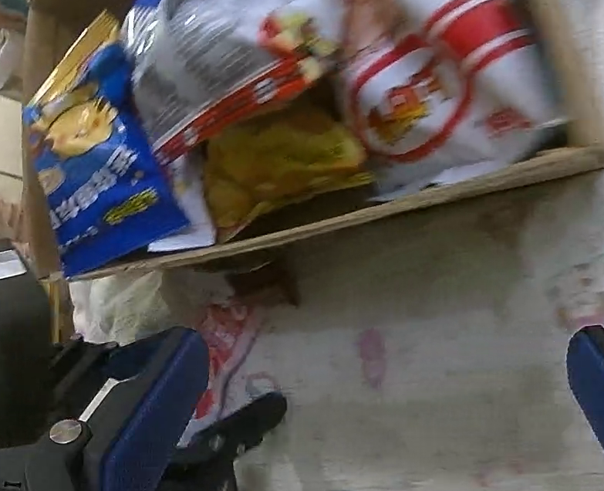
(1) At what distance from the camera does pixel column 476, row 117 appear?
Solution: 13.1 cm.
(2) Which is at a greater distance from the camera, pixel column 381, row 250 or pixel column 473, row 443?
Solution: Pixel column 381, row 250.
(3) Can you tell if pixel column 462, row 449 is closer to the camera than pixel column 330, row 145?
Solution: Yes.
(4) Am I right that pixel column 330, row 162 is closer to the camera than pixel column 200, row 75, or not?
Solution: No.
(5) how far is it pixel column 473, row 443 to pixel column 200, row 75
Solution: 15.7 cm.
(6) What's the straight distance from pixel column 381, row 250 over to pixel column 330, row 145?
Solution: 4.9 cm.
